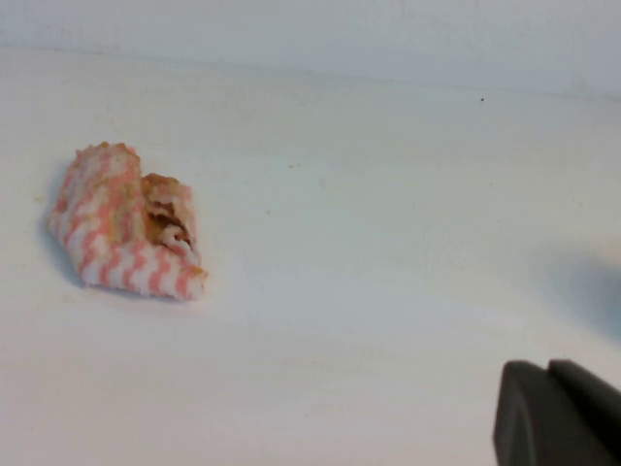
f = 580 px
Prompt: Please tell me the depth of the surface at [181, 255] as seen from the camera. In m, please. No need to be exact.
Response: approximately 0.33 m

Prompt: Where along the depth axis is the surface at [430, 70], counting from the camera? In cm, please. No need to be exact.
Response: approximately 58 cm

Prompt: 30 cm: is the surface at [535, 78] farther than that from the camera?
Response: yep

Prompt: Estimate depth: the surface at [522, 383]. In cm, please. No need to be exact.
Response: approximately 10 cm

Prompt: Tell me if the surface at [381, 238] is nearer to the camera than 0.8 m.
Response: yep

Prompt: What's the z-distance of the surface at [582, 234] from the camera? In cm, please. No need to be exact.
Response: approximately 43 cm

